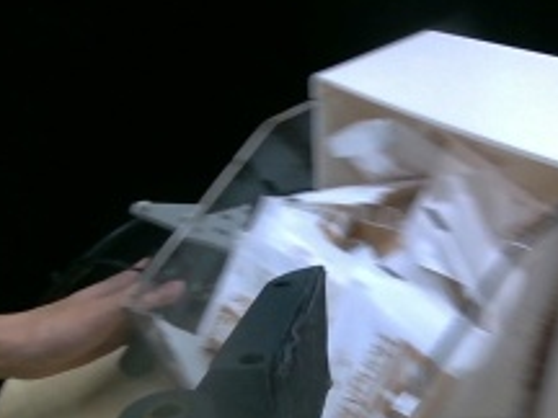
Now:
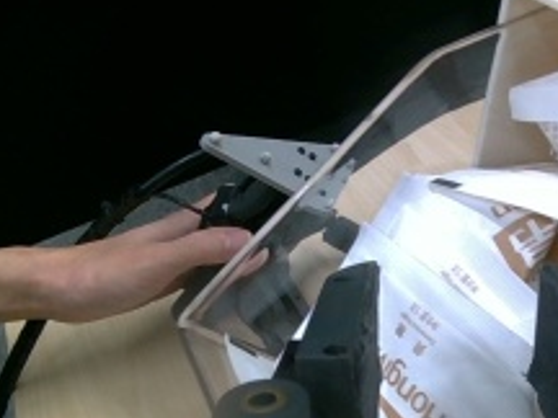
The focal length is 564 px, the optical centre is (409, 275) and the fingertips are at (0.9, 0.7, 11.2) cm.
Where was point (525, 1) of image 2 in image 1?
[323, 85]
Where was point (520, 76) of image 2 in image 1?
[331, 130]
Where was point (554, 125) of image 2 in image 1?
[356, 157]
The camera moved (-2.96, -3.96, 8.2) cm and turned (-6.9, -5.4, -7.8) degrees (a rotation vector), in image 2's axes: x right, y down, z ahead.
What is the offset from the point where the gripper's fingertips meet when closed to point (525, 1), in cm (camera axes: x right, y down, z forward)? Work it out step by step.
Match in image 1: (323, 85)
Lens distortion: small
Without the rotation = (323, 85) rotated by (6.9, 5.4, 7.8) degrees = (406, 1)
Shift in x = 406 - 525 = -119 px
Pixels from centre = 406 - 409 = -3 px
Depth = (focal length * move right - pixels from centre * move ahead) / shift = (564 * (-2.96) - (-3) * 8.2) / (-119) = (-1669.44 - (-24.6)) / (-119) = -1644.84 / (-119) = 13.8 cm
Right of the camera = (x - centre x) * depth / focal length = (525 - 409) * 13.8 / 564 = 2.8 cm
Down from the camera = (y - centre y) * depth / focal length = (1 - 275) * 13.8 / 564 = -6.7 cm
From the fingertips = (right, down, depth) - fingertips = (2.8, -6.7, 13.8) - (0.9, 0.7, 11.2) = (1.9, -7.4, 2.6) cm
Would closing now pinch that exact spot? no
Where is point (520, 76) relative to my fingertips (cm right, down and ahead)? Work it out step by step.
Match in image 1: (331, 130)
Lens distortion: small
Without the rotation = (331, 130) rotated by (6.9, 5.4, 7.8) degrees = (408, 50)
Shift in x = 408 - 520 = -112 px
Pixels from centre = 408 - 409 = -1 px
Depth = (focal length * move right - pixels from centre * move ahead) / shift = (564 * (-2.96) - (-1) * 8.2) / (-112) = (-1669.44 - (-8.2)) / (-112) = -1661.24 / (-112) = 14.8 cm
Right of the camera = (x - centre x) * depth / focal length = (520 - 409) * 14.8 / 564 = 2.9 cm
Down from the camera = (y - centre y) * depth / focal length = (76 - 275) * 14.8 / 564 = -5.2 cm
From the fingertips = (right, down, depth) - fingertips = (2.9, -5.2, 14.8) - (0.9, 0.7, 11.2) = (2.0, -5.9, 3.6) cm
Would closing now pinch that exact spot? no
